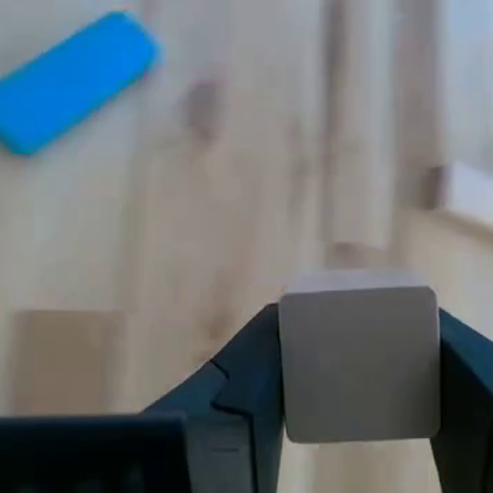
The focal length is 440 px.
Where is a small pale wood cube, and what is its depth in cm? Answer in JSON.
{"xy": [359, 329], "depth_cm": 8.3}
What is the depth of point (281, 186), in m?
0.231
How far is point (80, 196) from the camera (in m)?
0.191
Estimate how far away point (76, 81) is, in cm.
18.3
